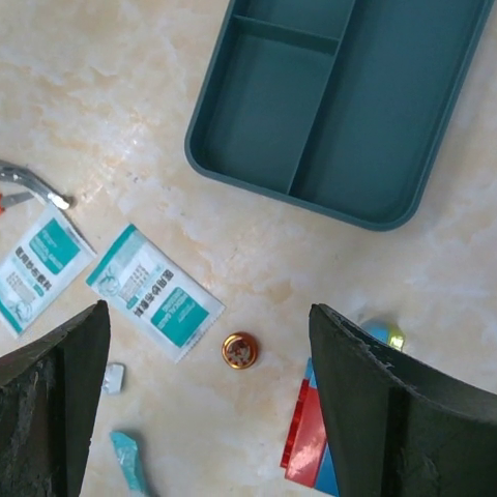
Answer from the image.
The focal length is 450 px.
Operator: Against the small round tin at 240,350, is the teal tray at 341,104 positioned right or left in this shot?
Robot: Right.
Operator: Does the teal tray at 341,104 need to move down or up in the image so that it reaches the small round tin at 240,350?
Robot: Down.
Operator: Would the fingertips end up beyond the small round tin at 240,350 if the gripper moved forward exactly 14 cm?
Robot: Yes.
